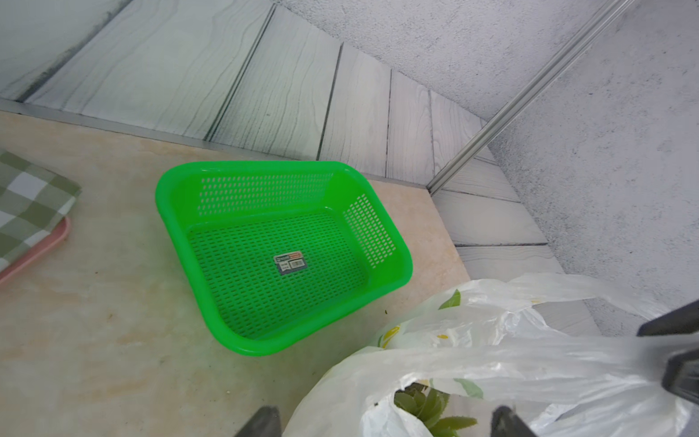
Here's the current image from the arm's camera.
Are the camera and point [207, 331] more than 200 millimetres apart?
Yes

How far back from the lens is point [352, 275] in millimetres? A rough figure will do.
Around 585 millimetres

Could you tell me how far apart point [207, 331] and the green perforated basket at [167, 192] really are in millimetres? A rough figure will do.
Around 172 millimetres

Quick one: depth of the green perforated basket at [167, 192] in millimetres? A rough figure will do.
Around 388 millimetres

Can you see whether point [362, 77] or point [151, 351] is farther from the camera?
Point [362, 77]

Taking depth into account, what's the distance between point [456, 170] and point [151, 351] in millimetres? A rough figure will do.
Around 827 millimetres

Determine the distance from point [362, 77] to point [238, 171]. Report lengths in millimetres. A rough figure will do.
Around 314 millimetres

Could you estimate how far point [238, 171] is from the camera in millimetres? A rough figure will do.
Around 462 millimetres

